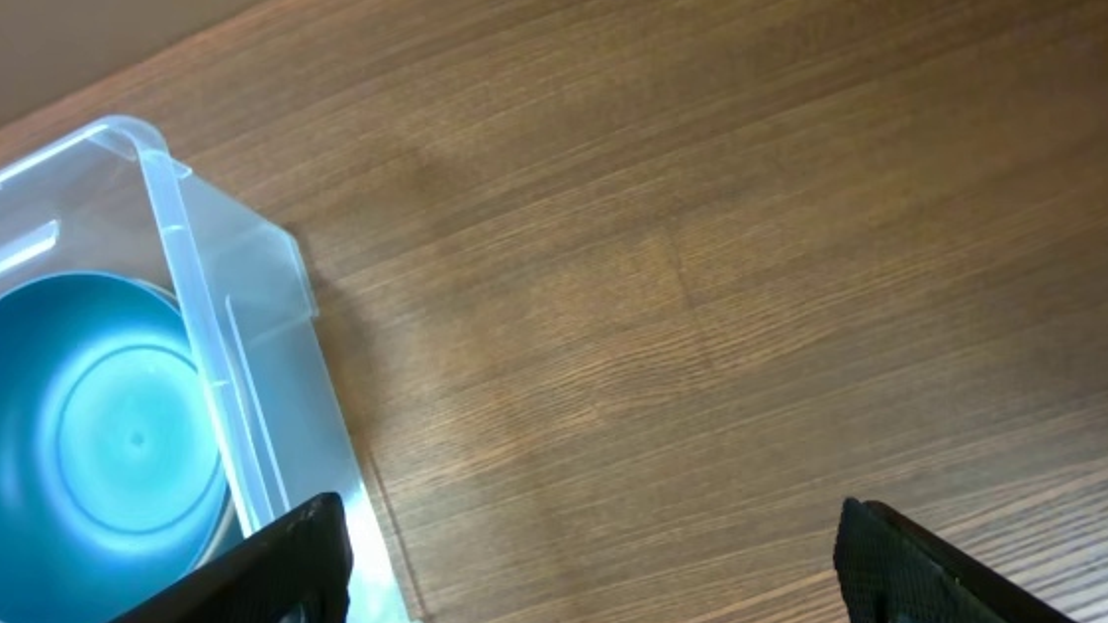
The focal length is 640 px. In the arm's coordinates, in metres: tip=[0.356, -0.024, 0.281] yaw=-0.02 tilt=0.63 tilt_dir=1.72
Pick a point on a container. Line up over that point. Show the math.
Container: pixel (97, 206)
Spot straight below the gripper: (670, 443)
Gap right in the picture ≈ -0.316 m
Gap up in the picture ≈ 0.127 m
Picture right, in the arm's axes = (cos(yaw), sin(yaw)) = (cos(-0.02), sin(-0.02)) = (1.000, -0.020)
Picture up, in the arm's axes = (-sin(yaw), cos(yaw)) = (0.020, 1.000)
Move = gap right × picture right + gap up × picture up = -0.316 × (1.000, -0.020) + 0.127 × (0.020, 1.000) = (-0.313, 0.133) m
New position = tip + move = (0.356, -0.024) + (-0.313, 0.133) = (0.043, 0.109) m
Distance to move = √((-0.313)² + 0.133²) = 0.340 m
Lined up to begin with (within 0.02 m)? 0.340 ≥ 0.02, so no
